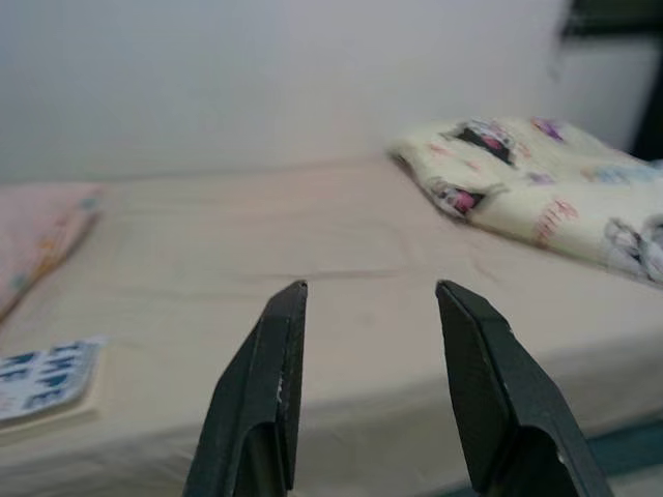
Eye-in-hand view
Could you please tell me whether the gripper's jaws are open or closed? The gripper's jaws are open.
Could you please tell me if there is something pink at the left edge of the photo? Yes, there is a pink item with a colourful pattern at the left edge.
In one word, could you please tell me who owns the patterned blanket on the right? Unknown
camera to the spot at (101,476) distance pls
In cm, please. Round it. About 50cm.
